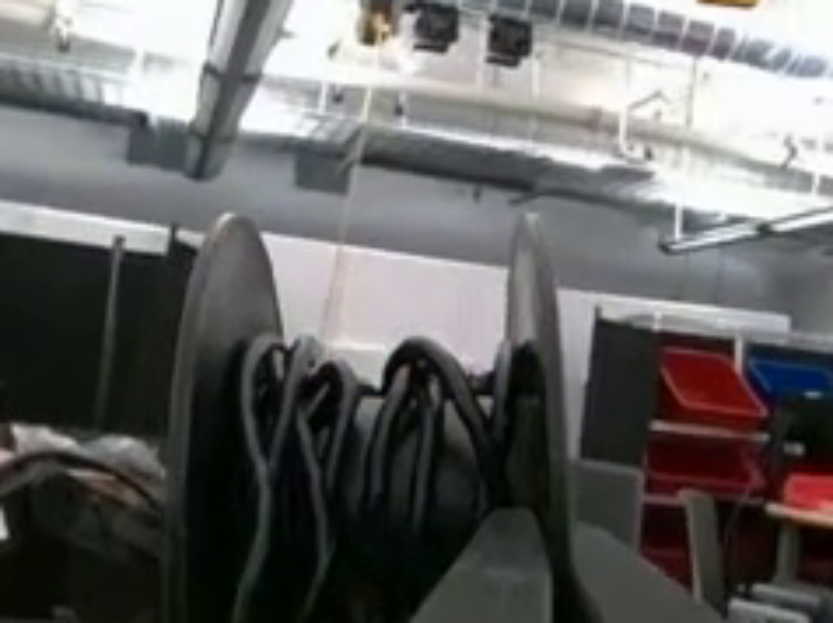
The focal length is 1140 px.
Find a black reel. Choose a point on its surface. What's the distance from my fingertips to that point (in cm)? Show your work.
Where the fingertips would meet: at (556, 565), depth ~ 10.9 cm
Black reel: at (344, 474), depth ~ 12.4 cm
Forward = object depth - fingertip depth = 12.4 - 10.9 = 1.5 cm
Right of the fingertips ~ -2.2 cm
Down from the fingertips ~ -0.7 cm
Distance = sqrt(forward**2 + right**2 + down**2) = sqrt(1.5**2 + (-2.2)**2 + (-0.7)**2) = 2.8 cm
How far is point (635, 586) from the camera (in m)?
0.088
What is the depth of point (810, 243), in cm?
576.4
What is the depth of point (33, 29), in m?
4.839
